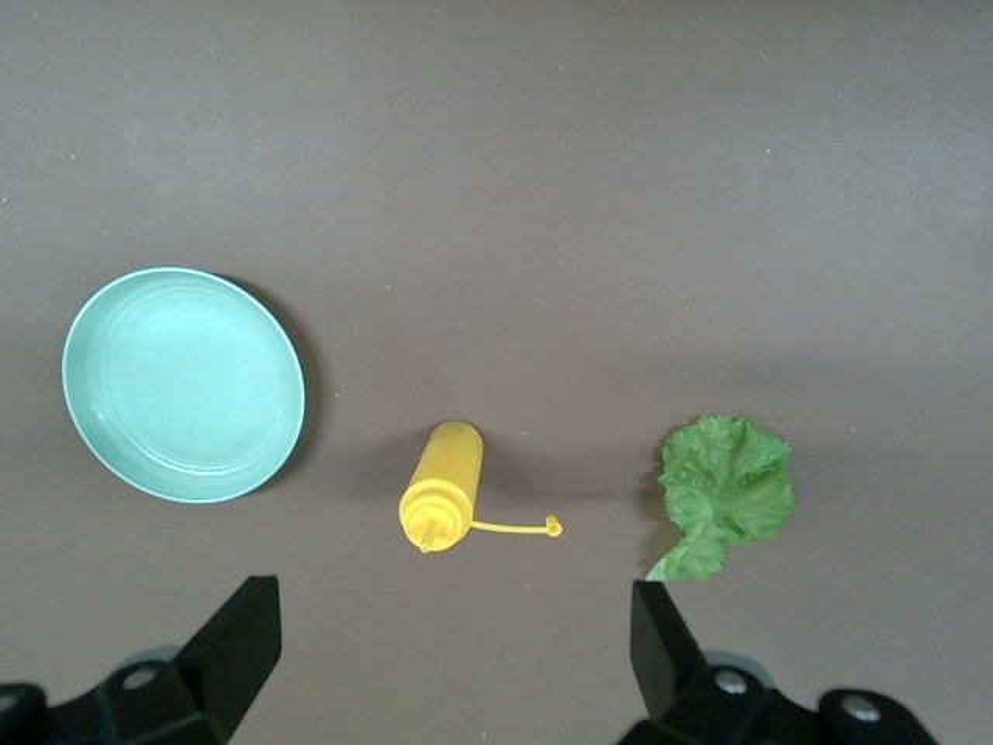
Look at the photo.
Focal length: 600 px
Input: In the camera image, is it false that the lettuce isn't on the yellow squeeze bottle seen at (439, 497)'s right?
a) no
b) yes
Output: b
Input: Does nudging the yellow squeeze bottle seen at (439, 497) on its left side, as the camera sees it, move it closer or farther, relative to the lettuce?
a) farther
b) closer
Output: b
